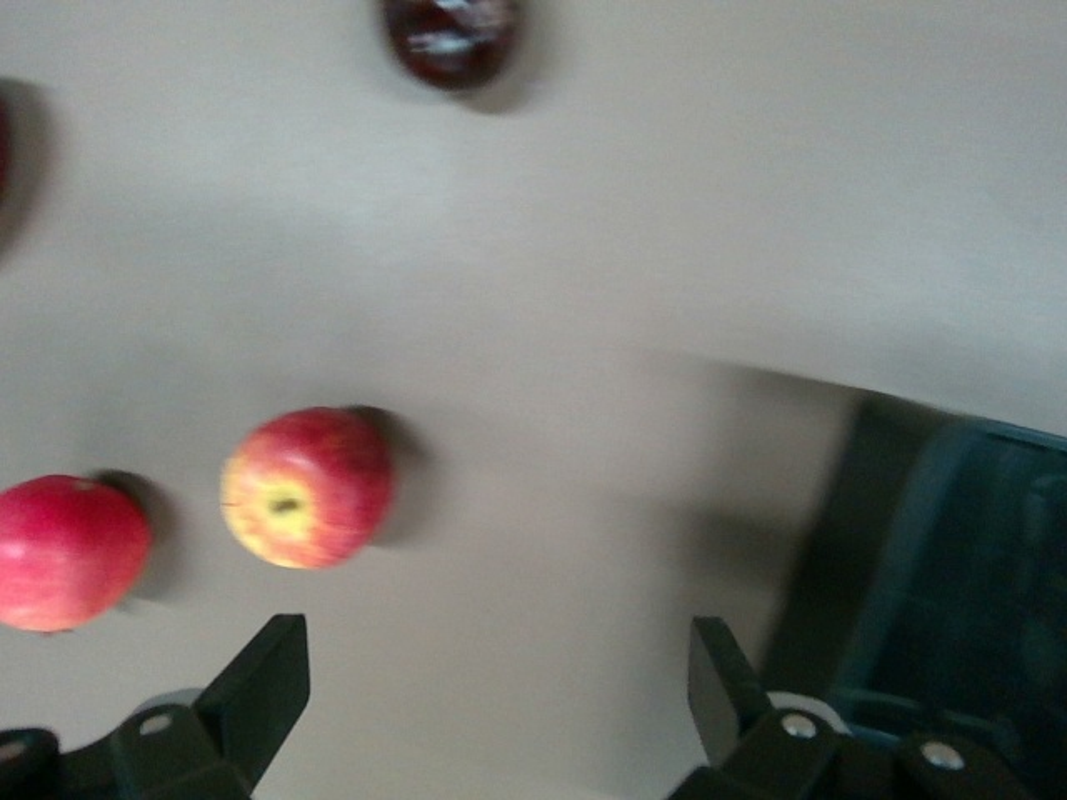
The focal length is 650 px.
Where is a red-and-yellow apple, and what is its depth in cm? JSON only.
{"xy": [309, 489], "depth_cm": 27.8}
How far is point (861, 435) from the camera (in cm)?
28.0
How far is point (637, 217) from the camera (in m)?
0.294
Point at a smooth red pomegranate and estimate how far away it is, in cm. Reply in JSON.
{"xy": [69, 550], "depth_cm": 31.2}
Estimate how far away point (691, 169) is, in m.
0.287
